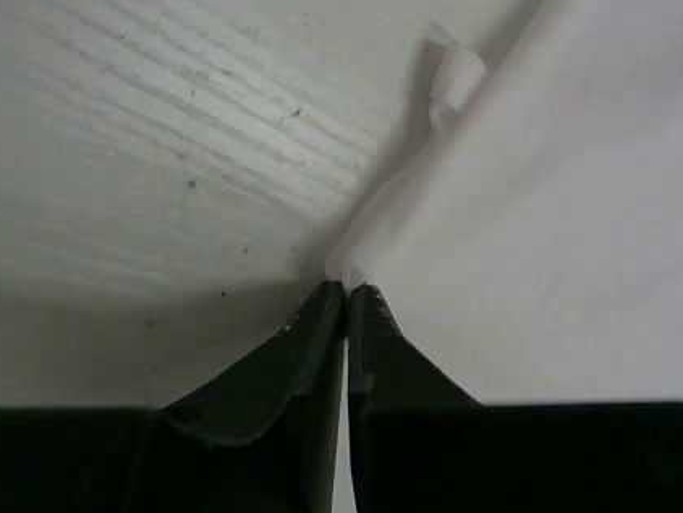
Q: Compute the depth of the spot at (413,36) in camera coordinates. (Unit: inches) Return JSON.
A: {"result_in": 5.9}
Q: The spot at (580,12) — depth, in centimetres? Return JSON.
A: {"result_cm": 17.9}
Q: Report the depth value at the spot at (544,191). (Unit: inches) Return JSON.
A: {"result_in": 7.3}
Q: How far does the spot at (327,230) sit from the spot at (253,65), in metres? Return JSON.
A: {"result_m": 0.040}
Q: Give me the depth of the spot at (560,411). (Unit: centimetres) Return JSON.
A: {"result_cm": 3.3}
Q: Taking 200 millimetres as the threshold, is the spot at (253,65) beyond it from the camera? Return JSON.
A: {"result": false}
